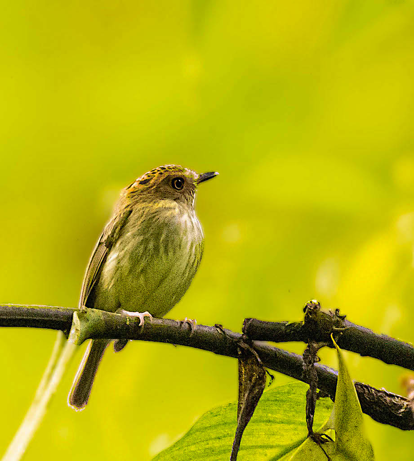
Q1. Is the scale-crested pygmy-tyrant @ (142, 257) less than 3.3 in from the camera?
A1. No

Q2. Is pixel (104, 296) less than 5 in from the camera?
A2. No

Q3. Is pixel (146, 197) less than 5.4 in from the camera?
A3. No

Q4. Is pixel (135, 302) less than 20 in from the camera?
A4. Yes

Q5. Is pixel (147, 209) less than 11 in from the camera?
A5. Yes

